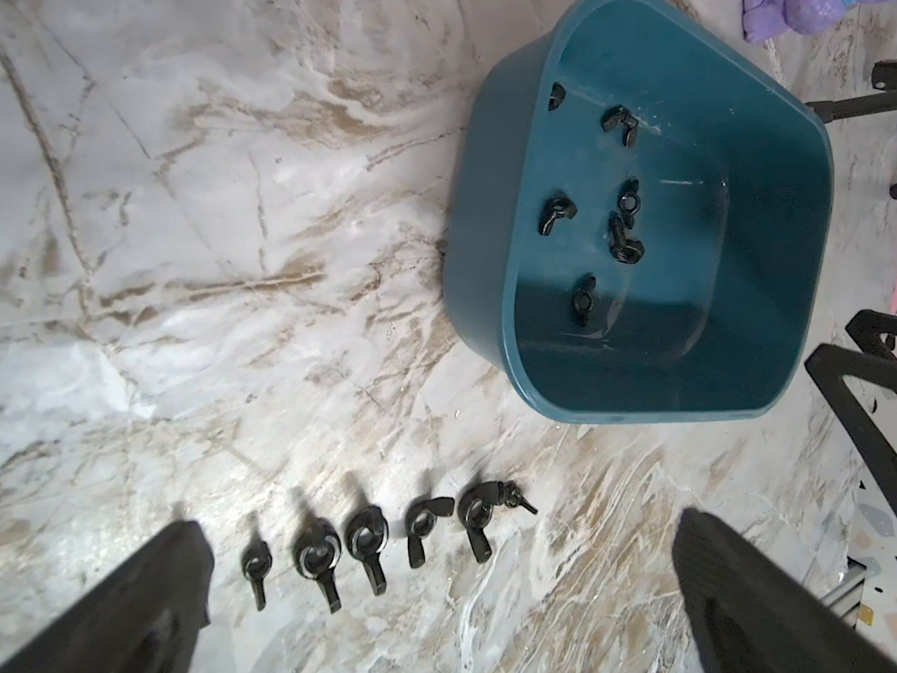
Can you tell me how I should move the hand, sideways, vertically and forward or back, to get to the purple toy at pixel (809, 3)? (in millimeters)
Right 223 mm, up 88 mm, forward 268 mm.
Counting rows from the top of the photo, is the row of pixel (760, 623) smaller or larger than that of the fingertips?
Larger.
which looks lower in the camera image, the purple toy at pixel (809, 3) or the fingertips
The fingertips.
